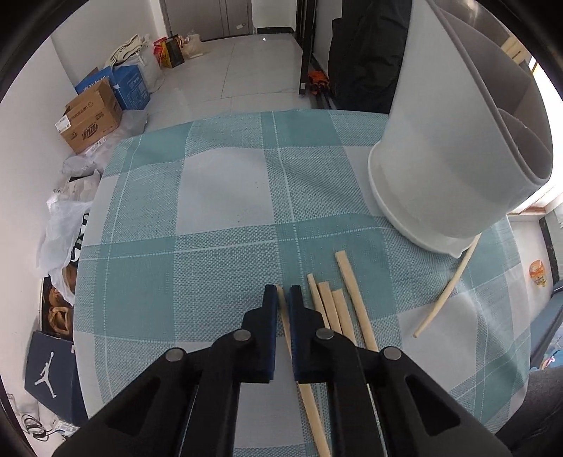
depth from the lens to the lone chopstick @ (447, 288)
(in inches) Its depth is about 4.7 in.
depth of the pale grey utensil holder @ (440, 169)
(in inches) Its depth is about 3.2 in.
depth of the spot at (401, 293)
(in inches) Its depth is about 4.9 in.
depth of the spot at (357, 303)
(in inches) Its depth is about 4.7 in.
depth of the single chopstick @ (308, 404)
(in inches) Its depth is about 3.8 in.
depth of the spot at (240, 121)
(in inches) Its depth is about 7.2 in.
